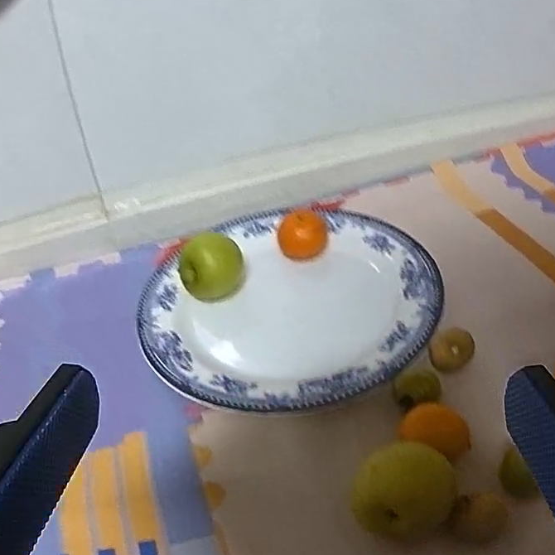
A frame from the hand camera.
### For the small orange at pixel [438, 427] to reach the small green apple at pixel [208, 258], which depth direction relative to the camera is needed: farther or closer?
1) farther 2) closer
1

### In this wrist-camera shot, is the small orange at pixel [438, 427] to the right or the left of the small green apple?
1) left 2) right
2

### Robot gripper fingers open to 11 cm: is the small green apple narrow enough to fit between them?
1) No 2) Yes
2

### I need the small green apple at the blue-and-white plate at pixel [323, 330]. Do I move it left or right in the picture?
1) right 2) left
1

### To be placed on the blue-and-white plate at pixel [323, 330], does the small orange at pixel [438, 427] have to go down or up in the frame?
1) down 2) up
2

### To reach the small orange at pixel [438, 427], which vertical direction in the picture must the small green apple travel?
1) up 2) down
2

